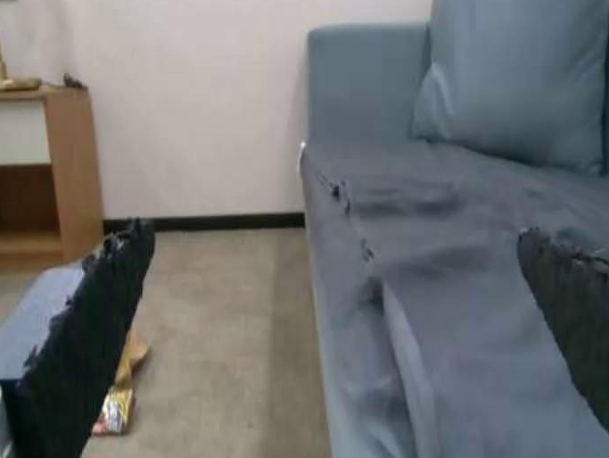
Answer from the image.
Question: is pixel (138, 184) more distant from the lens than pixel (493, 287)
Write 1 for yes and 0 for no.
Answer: 1

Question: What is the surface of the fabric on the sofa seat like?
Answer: Wrinkled, with loose folds

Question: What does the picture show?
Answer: A room with a grey-blue sofa and cushion, a wooden cabinet against a pale wall, and some wrappers on a beige floor, seen between two dark gripper fingers.

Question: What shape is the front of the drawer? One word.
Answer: Rectangular

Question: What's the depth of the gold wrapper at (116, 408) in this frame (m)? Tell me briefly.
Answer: About 0.83 m from the camera.

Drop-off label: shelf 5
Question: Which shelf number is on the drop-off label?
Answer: The label says shelf 5.

